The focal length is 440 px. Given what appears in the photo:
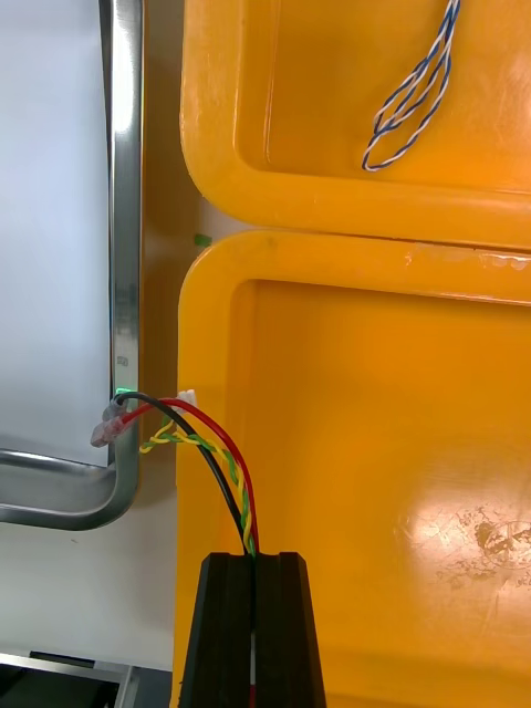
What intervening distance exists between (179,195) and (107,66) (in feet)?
0.181

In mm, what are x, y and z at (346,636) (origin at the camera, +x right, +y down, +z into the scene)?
(55, 171, 261)

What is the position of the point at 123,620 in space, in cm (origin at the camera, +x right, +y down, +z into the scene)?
(-8.5, 17.1, 27.7)

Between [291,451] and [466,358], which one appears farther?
[291,451]

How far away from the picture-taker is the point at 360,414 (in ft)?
0.707

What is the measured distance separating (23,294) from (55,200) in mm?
48

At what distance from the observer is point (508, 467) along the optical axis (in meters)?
0.218

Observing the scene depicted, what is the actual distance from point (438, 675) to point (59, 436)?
26.8 cm

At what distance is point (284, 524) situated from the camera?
9.43 inches

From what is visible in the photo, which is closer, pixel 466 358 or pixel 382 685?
pixel 466 358

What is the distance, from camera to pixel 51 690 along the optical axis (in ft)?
1.684

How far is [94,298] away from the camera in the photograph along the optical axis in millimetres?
207

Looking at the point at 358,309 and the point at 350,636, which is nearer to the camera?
the point at 358,309

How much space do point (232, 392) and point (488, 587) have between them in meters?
0.202

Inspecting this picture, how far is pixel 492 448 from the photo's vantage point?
8.48 inches

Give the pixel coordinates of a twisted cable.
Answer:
(410, 90)

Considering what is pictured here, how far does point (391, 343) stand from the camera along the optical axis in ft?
0.667

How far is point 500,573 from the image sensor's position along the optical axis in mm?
238
